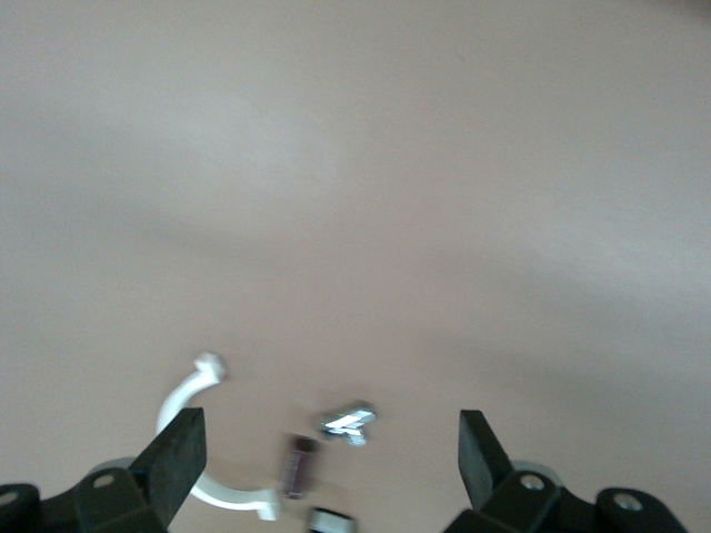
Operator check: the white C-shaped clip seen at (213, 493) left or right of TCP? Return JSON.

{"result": "left"}

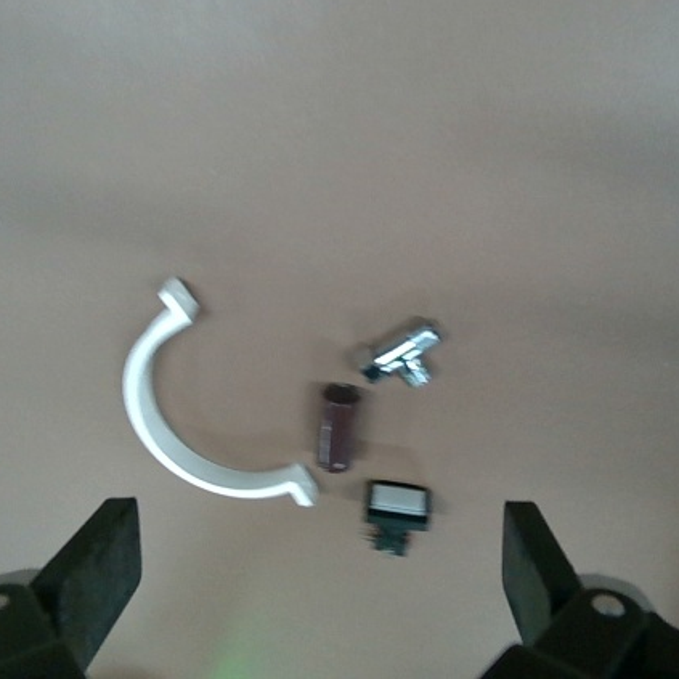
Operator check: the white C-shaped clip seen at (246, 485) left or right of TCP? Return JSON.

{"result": "left"}

